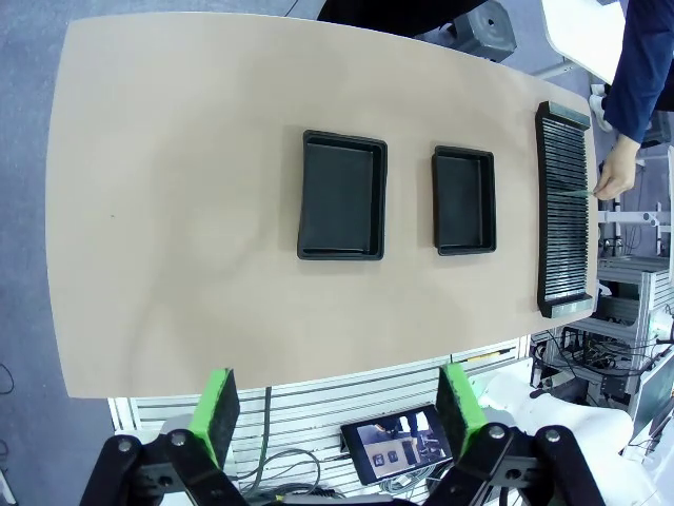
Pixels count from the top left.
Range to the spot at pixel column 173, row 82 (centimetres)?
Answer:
48.4 centimetres
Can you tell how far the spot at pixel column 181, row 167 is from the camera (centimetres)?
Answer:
50.2 centimetres
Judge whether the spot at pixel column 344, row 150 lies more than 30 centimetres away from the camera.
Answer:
yes
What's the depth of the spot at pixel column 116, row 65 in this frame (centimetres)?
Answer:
44.7 centimetres
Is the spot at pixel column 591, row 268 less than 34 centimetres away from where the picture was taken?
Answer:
no
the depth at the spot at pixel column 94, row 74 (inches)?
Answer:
17.2 inches
